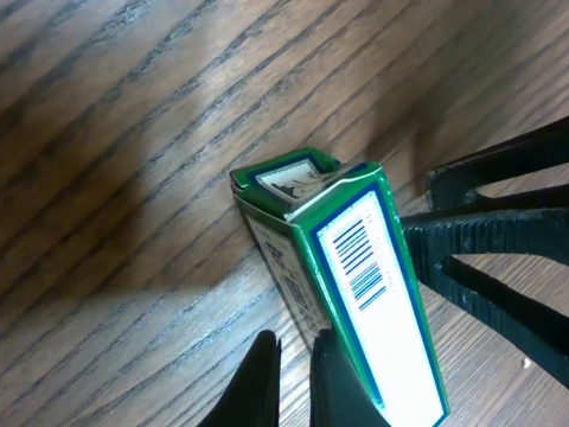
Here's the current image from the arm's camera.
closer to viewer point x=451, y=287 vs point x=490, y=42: point x=451, y=287
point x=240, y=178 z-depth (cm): 9.8
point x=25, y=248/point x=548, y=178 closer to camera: point x=25, y=248
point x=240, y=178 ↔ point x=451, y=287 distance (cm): 6.1
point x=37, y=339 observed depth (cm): 9.1
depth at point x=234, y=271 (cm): 11.0
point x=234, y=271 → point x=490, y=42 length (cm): 11.2
